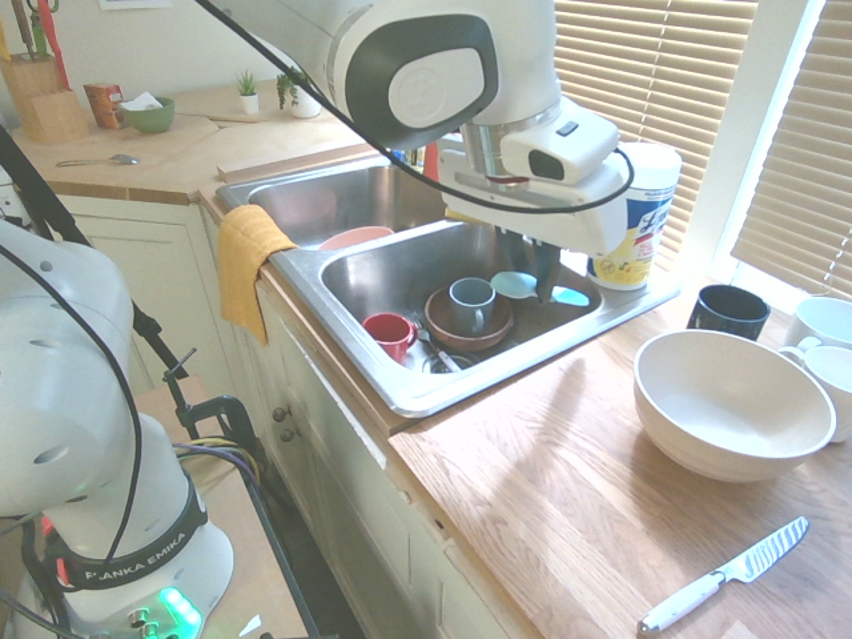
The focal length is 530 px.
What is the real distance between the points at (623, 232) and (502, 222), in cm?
12.2
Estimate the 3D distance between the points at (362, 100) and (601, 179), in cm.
19.1
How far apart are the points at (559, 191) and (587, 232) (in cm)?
4.5
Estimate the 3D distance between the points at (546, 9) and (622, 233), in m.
0.179
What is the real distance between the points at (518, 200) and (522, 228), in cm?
3.1
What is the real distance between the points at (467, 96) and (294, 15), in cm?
16.1
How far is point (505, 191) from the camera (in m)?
0.490
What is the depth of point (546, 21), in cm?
37.3
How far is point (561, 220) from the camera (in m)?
0.456
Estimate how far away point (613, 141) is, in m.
0.406
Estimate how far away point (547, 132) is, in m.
0.410
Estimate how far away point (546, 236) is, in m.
0.483
